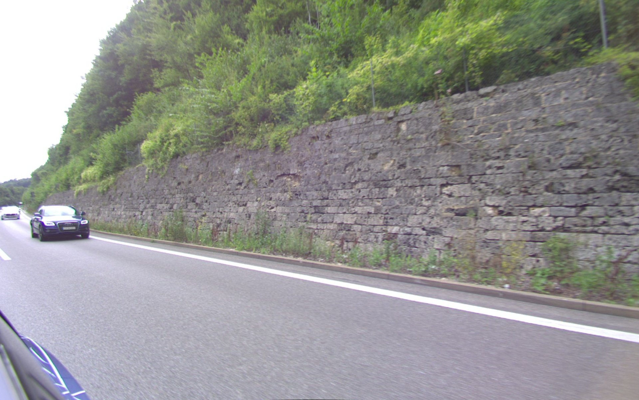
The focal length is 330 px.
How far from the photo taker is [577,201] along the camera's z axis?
561 centimetres

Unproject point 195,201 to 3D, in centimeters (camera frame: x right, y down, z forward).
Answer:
(-505, 12, 1405)

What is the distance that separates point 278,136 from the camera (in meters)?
11.3

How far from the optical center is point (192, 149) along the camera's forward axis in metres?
15.9

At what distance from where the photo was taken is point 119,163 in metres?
23.5

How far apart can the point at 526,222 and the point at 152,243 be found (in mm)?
12972

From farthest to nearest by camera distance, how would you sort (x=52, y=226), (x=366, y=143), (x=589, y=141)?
1. (x=52, y=226)
2. (x=366, y=143)
3. (x=589, y=141)

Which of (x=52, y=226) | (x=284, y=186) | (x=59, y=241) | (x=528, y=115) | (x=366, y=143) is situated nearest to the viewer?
(x=528, y=115)

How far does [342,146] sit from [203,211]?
698 centimetres

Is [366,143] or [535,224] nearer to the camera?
[535,224]

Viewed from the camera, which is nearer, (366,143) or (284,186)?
(366,143)

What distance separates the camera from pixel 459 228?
6.75m

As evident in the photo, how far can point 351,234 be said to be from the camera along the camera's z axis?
844cm

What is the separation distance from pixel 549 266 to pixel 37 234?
2119 centimetres

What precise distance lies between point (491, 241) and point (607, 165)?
2.13 meters

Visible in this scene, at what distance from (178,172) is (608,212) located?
616 inches

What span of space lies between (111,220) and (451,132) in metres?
21.7

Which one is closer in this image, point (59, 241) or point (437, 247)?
point (437, 247)

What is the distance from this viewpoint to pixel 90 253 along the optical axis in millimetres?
11104

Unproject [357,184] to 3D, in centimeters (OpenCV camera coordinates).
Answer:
(111, -35, 868)

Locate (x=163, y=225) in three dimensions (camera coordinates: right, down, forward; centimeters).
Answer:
(-710, 119, 1556)

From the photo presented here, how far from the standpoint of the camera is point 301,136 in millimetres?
10642

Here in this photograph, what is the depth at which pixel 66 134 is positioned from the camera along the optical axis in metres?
63.8
